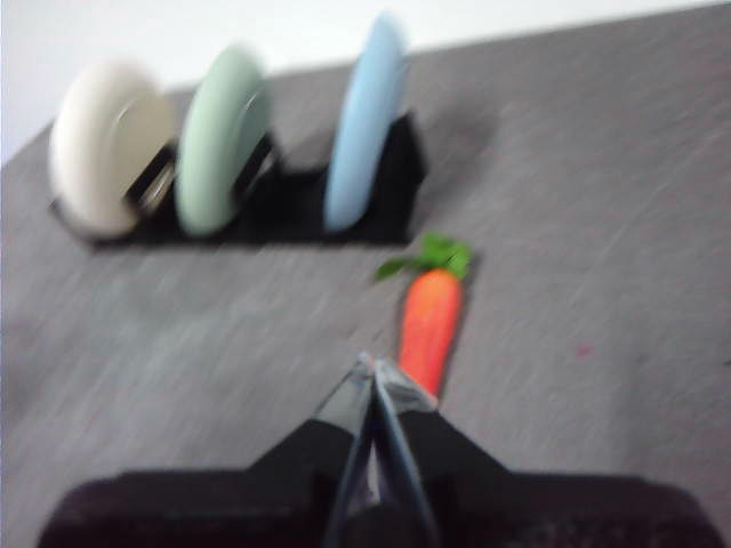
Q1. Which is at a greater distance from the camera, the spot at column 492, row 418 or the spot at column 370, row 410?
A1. spot at column 492, row 418

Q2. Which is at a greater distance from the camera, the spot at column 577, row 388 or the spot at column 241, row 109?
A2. spot at column 241, row 109

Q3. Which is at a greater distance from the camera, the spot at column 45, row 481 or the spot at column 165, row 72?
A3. spot at column 165, row 72

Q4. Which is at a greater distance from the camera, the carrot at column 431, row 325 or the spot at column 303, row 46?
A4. spot at column 303, row 46

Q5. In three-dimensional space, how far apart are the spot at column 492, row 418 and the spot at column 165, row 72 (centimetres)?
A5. 82.6

